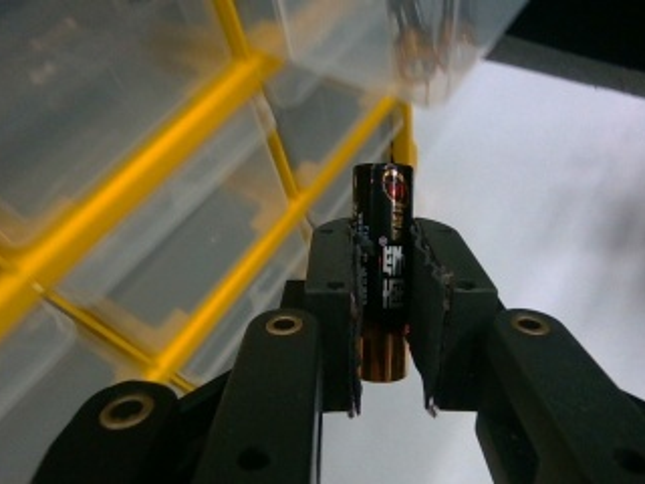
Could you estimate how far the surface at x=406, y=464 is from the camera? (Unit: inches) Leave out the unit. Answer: 11.2
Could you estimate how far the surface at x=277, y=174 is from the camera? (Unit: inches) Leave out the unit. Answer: 9.6
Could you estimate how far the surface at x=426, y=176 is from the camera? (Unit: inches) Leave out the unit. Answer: 16.4
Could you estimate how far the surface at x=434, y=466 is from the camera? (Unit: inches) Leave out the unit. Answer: 11.1
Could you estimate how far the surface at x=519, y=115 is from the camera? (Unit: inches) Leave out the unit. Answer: 17.3
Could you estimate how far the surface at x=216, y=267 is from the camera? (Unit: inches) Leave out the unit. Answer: 9.3
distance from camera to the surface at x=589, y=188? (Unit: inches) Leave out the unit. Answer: 14.9
